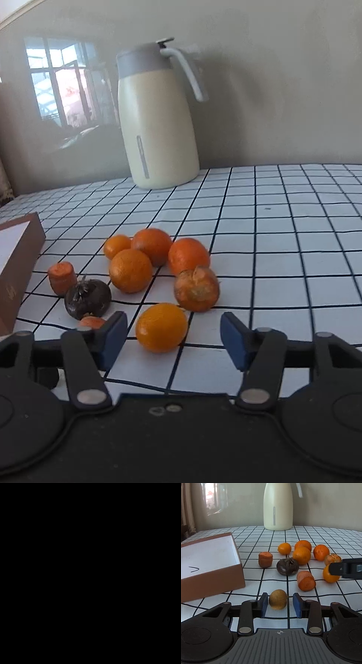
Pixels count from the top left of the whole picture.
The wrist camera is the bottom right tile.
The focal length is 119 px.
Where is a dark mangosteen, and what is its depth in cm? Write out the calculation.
Location: (287, 567)
Edges: (276, 569), (298, 564)
Size in pixels = √((298 − 276)² + (569 − 564)²) = 23 px
Real size ≈ 4.2 cm
Distance = focal length × real size ÷ size in pixels = 119 × 4.2 ÷ 23 = 21.7 cm
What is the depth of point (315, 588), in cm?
19.5
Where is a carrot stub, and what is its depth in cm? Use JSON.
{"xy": [265, 559], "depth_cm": 23.8}
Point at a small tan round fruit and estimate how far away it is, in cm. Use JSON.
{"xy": [278, 601], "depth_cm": 14.8}
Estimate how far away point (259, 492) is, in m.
0.521
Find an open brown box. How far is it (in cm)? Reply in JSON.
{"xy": [200, 558], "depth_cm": 27.7}
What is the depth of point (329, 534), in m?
0.472
